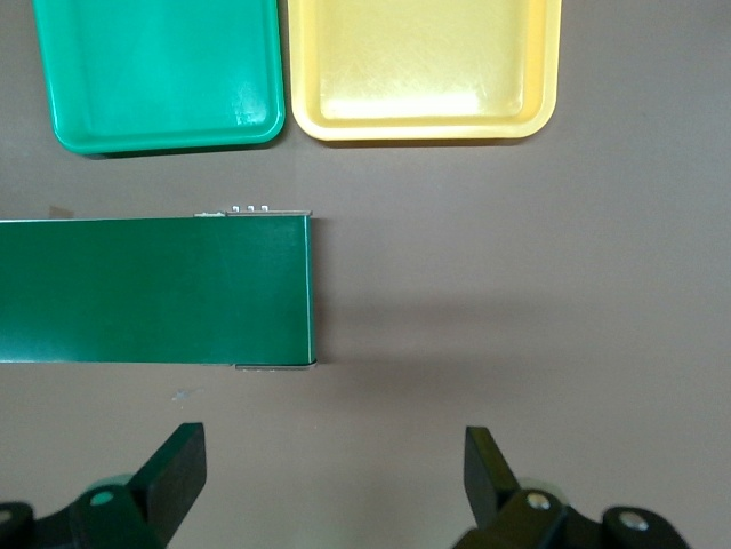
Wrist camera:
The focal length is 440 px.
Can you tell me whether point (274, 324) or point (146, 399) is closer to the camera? From the camera's viewpoint, the closer of point (274, 324) and point (146, 399) is point (274, 324).
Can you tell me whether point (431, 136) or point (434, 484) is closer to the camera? From the camera's viewpoint, the closer of point (431, 136) and point (434, 484) is point (431, 136).
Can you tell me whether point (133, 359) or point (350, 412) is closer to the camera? From the camera's viewpoint, the closer of point (133, 359) and point (350, 412) is point (133, 359).
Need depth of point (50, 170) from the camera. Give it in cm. The camera sees point (50, 170) at a depth of 50.2 cm.
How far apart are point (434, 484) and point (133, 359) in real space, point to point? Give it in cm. The distance from point (434, 484) to point (133, 359) is 37.4 cm.
